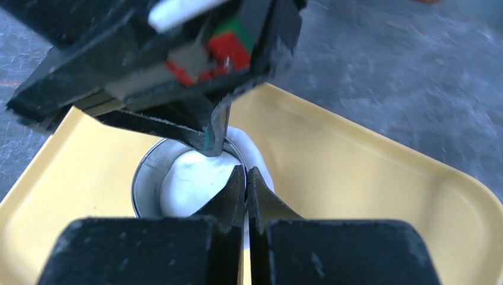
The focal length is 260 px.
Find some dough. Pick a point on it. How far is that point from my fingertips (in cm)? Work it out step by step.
Where the fingertips would meet: pixel (247, 172), depth: about 15.0 cm
Dough: pixel (198, 175), depth: about 17.3 cm
Forward = object depth - fingertip depth = 17.3 - 15.0 = 2.3 cm
Right of the fingertips: about -3.3 cm
Down from the fingertips: about 0.5 cm
Distance = sqrt(forward^2 + right^2 + down^2) = sqrt(2.3^2 + (-3.3)^2 + 0.5^2) = 4.1 cm
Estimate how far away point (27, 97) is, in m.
0.083
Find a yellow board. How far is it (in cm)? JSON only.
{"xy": [348, 175], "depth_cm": 17.2}
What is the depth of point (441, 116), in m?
0.173
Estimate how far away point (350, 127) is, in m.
0.180
